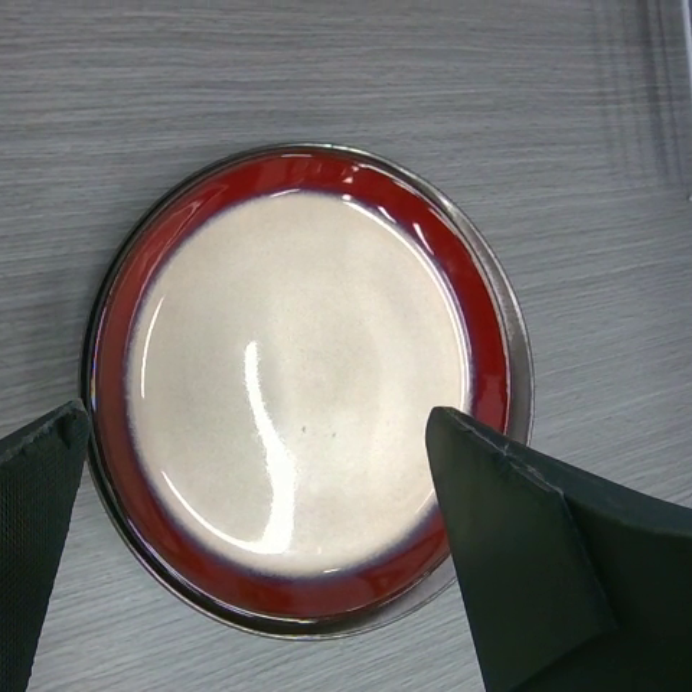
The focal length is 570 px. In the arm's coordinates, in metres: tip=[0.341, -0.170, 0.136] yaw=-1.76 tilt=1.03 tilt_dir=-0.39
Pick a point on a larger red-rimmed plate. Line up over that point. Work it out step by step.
Larger red-rimmed plate: pixel (304, 299)
Spot straight below the gripper: (194, 417)
Gap right in the picture ≈ 0.048 m
Gap up in the picture ≈ 0.052 m
Picture right, in the arm's axes = (cos(yaw), sin(yaw)) = (cos(-1.76), sin(-1.76)) = (-0.188, -0.982)
Picture up, in the arm's axes = (-sin(yaw), cos(yaw)) = (0.982, -0.188)
Move = gap right × picture right + gap up × picture up = 0.048 × (-0.188, -0.982) + 0.052 × (0.982, -0.188) = (0.042, -0.057) m
Target = tip + move = (0.341, -0.170) + (0.042, -0.057) = (0.383, -0.227) m
Length of the move = √(0.042² + (-0.057)²) = 0.071 m
Already lined up (within 0.02 m)? 0.071 ≥ 0.02, so no
